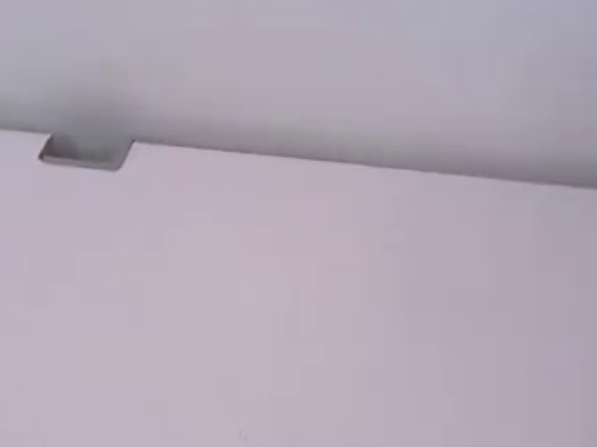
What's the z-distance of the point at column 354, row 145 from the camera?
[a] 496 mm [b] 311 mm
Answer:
[a] 496 mm
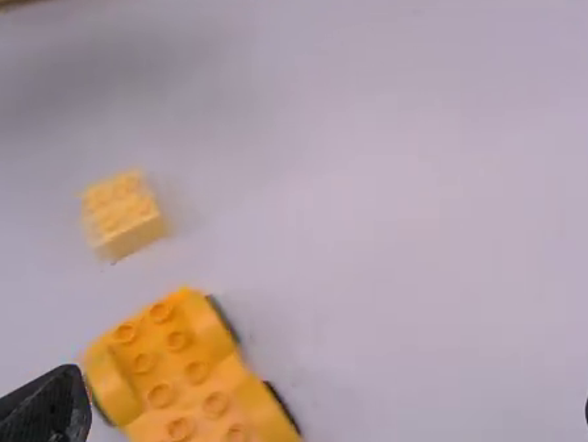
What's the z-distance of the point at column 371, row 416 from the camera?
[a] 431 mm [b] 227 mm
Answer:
[b] 227 mm
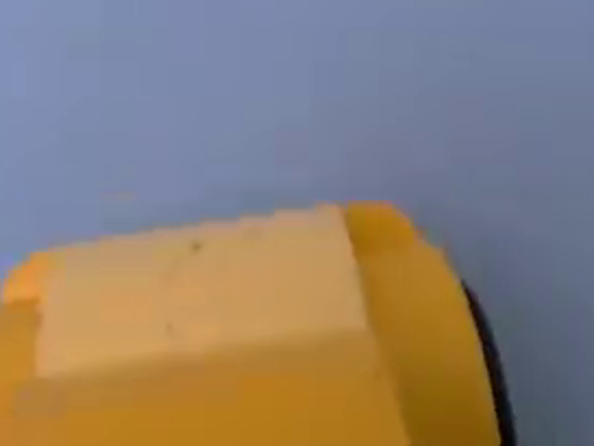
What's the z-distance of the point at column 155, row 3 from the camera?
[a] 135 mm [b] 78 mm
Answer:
[a] 135 mm
